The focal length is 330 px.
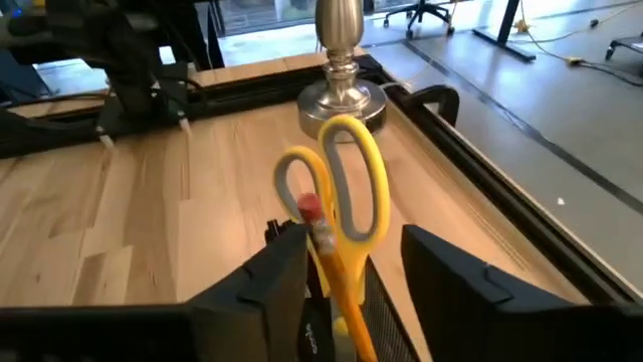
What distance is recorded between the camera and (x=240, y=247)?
31.2 cm

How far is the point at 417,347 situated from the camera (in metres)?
0.237

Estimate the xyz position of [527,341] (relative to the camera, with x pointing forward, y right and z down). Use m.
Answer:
(0.049, 0.031, 0.024)

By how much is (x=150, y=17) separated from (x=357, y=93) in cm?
53.0

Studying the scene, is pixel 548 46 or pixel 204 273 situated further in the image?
pixel 548 46

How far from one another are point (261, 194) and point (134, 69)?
251 mm

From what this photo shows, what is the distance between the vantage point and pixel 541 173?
1641 millimetres

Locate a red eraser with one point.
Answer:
(310, 205)

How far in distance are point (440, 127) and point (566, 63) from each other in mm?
2901

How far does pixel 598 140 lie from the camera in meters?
1.823

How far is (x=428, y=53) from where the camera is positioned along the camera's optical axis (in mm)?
2832

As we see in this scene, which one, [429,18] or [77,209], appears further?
[429,18]

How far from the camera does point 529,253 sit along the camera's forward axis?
0.954 ft

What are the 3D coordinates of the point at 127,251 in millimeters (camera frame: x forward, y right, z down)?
(314, -195, 68)

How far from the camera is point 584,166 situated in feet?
5.458

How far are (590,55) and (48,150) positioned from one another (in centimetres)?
350.9

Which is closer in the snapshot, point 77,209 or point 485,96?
point 77,209

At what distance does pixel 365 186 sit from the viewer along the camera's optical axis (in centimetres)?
36.8
